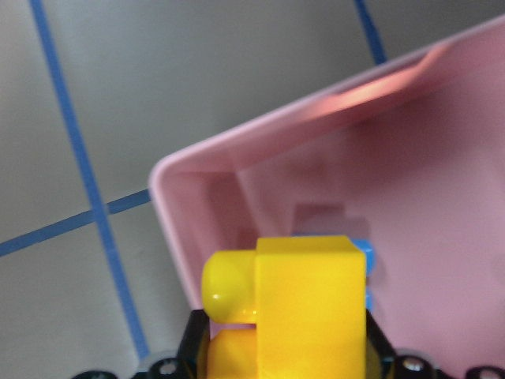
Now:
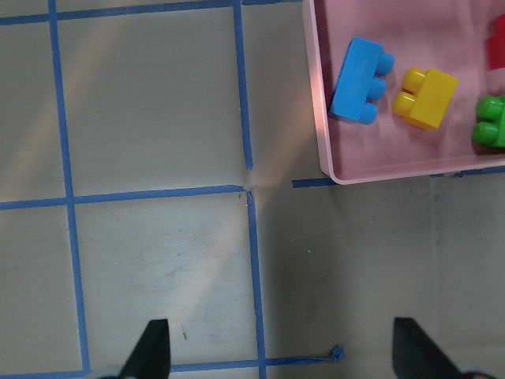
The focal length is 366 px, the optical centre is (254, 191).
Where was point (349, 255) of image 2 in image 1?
out of view
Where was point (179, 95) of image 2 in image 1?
out of view
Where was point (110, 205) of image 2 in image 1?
out of view
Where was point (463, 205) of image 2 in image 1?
out of view
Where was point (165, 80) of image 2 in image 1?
[25, 362]
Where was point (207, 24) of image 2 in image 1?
[67, 258]
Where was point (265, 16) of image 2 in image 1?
[153, 219]
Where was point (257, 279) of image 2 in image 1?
out of view
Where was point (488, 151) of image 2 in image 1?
out of view
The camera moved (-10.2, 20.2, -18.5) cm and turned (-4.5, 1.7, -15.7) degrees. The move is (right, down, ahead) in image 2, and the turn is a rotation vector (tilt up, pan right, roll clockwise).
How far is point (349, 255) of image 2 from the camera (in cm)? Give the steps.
Same point in image 1: out of view, so can't triangulate
Depth by eye ~ 48.7 cm
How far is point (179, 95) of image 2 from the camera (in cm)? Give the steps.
Same point in image 1: out of view, so can't triangulate
Depth by eye ~ 47.7 cm
